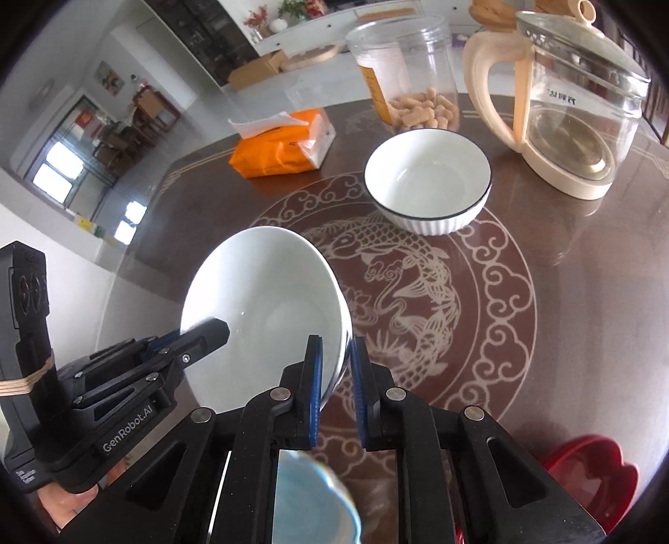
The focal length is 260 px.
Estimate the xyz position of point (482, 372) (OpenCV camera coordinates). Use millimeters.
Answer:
(121, 76, 171)

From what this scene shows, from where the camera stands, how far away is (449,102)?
8.79 inches

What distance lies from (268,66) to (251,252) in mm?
2709

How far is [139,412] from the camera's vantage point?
0.264 feet

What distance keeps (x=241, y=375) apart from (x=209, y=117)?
3.135 m

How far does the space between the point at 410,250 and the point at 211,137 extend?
245.3cm

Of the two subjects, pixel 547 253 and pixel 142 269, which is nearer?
pixel 547 253

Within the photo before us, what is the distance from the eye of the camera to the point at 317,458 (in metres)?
0.192

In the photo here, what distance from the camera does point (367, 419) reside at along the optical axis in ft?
0.230

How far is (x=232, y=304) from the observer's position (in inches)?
6.21

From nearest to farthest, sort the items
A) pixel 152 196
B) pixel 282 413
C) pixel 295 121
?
pixel 282 413
pixel 295 121
pixel 152 196

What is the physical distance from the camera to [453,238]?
22.3cm

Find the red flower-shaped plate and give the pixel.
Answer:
(589, 481)

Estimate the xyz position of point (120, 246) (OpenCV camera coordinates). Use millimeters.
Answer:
(-2264, -328, 2085)

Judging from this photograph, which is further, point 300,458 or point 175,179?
point 175,179

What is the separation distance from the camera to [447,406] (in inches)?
6.77

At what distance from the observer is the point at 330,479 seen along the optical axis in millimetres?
139

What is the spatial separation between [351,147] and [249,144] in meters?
0.149
